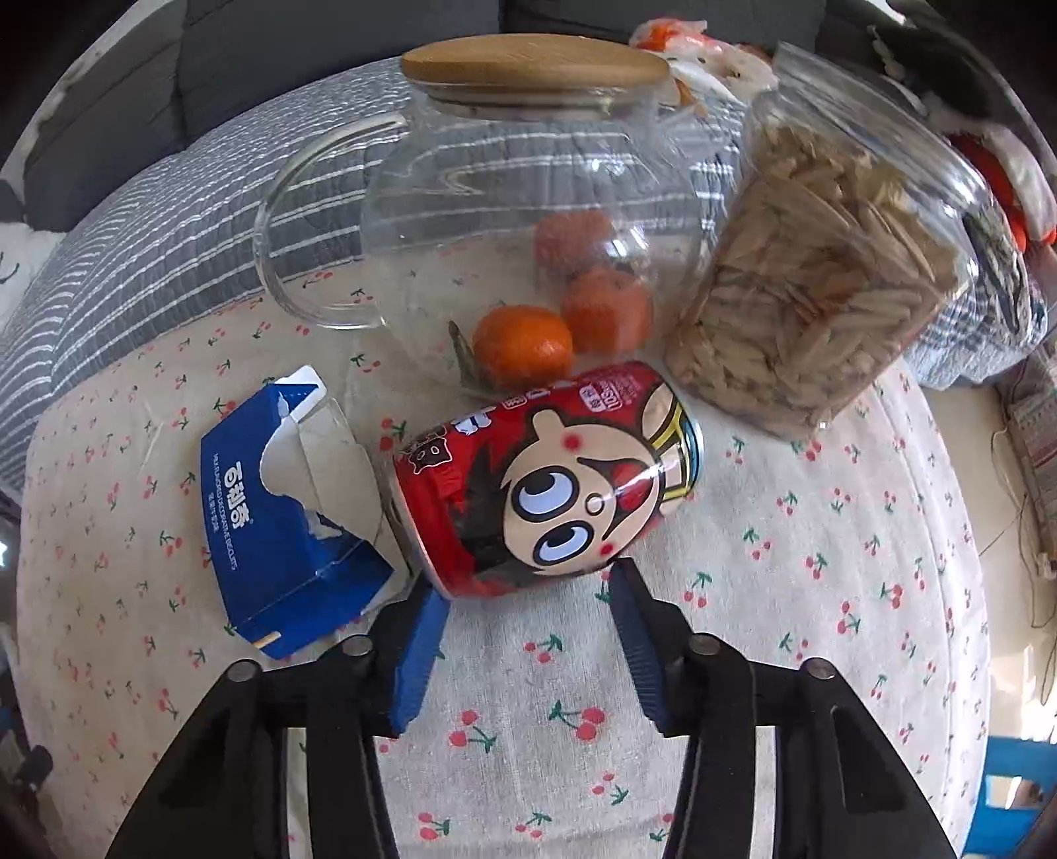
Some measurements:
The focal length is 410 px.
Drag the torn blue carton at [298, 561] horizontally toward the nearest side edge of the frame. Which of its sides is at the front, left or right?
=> Left.
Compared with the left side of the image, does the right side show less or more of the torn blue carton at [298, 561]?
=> Less.
